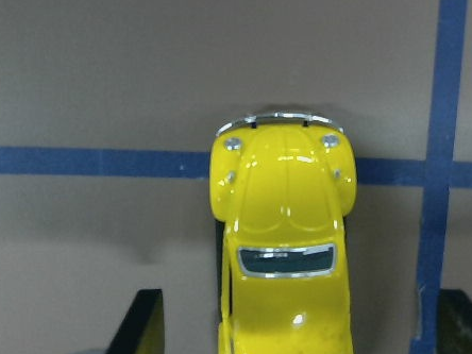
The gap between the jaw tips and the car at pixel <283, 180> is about 0.04 m.
